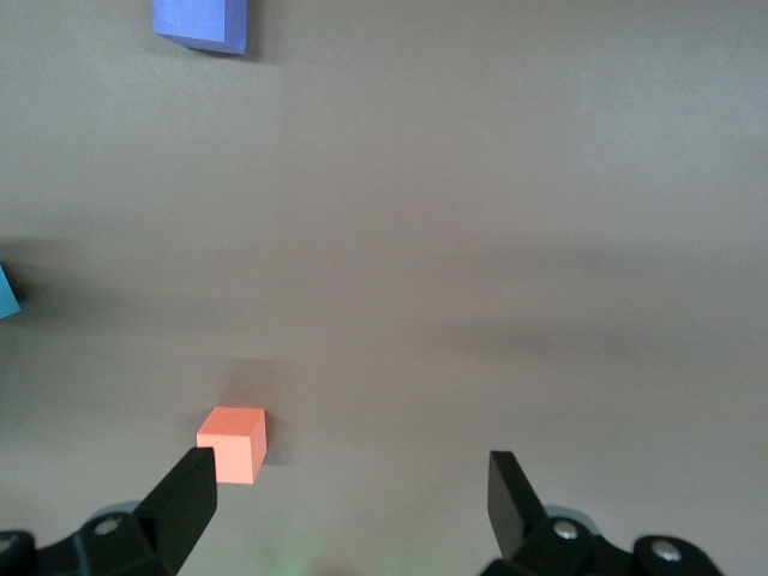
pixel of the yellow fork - no yellow fork visible
